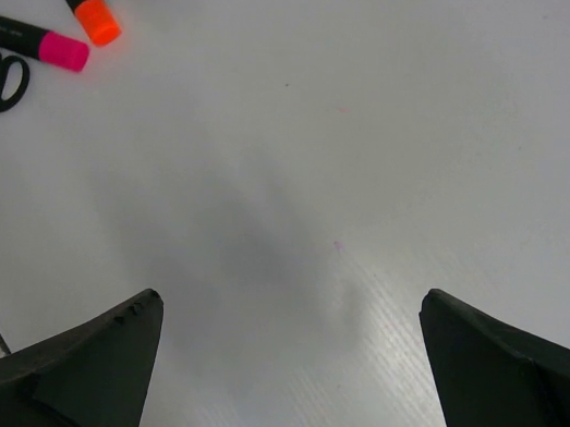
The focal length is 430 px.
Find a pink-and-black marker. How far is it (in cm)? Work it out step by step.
Position in the image: (45, 45)
Endpoints: (23, 55), (33, 25)
Size in the image = √((33 − 23)² + (55 − 25)²) = 32 px
Physical size ≈ 2.6 cm
Distance from the camera = focal length × physical size ÷ size in the image = 430 × 2.6 ÷ 32 = 34.9 cm
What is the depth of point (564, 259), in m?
0.325
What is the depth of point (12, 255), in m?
0.345
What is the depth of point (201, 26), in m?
0.360
